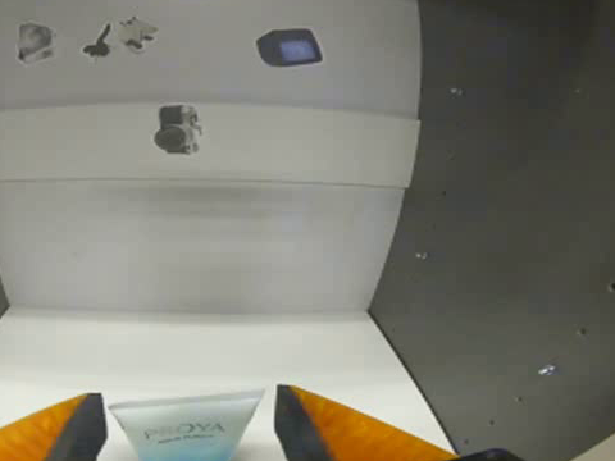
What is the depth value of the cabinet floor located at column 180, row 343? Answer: 335 mm, roughly.
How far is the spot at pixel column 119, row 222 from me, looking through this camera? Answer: 326 mm.
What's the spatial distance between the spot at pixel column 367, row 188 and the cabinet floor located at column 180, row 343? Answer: It's about 223 mm.
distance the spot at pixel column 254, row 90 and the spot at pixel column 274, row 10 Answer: approx 80 mm
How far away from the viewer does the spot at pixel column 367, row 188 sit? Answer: 364 mm from the camera.
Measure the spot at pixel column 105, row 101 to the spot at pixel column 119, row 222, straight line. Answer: Somewhere around 117 mm.
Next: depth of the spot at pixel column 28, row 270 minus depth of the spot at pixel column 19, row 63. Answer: Estimated 69 mm.
